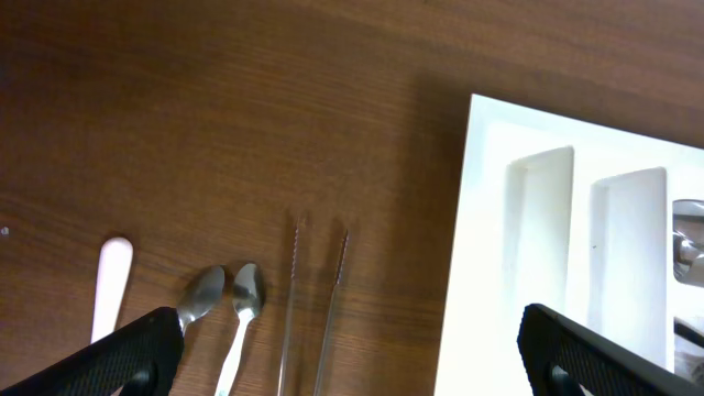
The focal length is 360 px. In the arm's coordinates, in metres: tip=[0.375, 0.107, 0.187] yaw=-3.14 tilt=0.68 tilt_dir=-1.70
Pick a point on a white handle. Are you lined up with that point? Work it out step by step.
White handle: at (231, 364)
Spot straight below the gripper: (325, 293)
Error right in the image ≈ -0.069 m
Error up in the image ≈ -0.053 m
Image right, in the arm's axes = (cos(yaw), sin(yaw)) = (cos(-3.14), sin(-3.14)) = (-1.000, -0.002)
Image up, in the arm's axes = (-sin(yaw), cos(yaw)) = (0.002, -1.000)
Move = error right * image right + error up * image up = -0.069 * (-1.000, -0.002) + (-0.053) * (0.002, -1.000) = (0.069, 0.053) m
Target = tip + move = (0.375, 0.107) + (0.069, 0.053) = (0.444, 0.160) m
Length of the move = sqrt(0.069^2 + 0.053^2) = 0.087 m
Lined up (within 0.02 m)? 0.087 >= 0.02, so no
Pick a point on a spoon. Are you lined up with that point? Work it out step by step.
Spoon: at (199, 300)
Spot straight below the gripper: (325, 293)
Error right in the image ≈ -0.094 m
Error up in the image ≈ -0.006 m
Image right, in the arm's axes = (cos(yaw), sin(yaw)) = (cos(-3.14), sin(-3.14)) = (-1.000, -0.002)
Image up, in the arm's axes = (-sin(yaw), cos(yaw)) = (0.002, -1.000)
Move = error right * image right + error up * image up = -0.094 * (-1.000, -0.002) + (-0.006) * (0.002, -1.000) = (0.094, 0.006) m
Target = tip + move = (0.375, 0.107) + (0.094, 0.006) = (0.469, 0.113) m
Length of the move = sqrt(0.094^2 + 0.006^2) = 0.094 m
Lined up (within 0.02 m)? 0.094 >= 0.02, so no
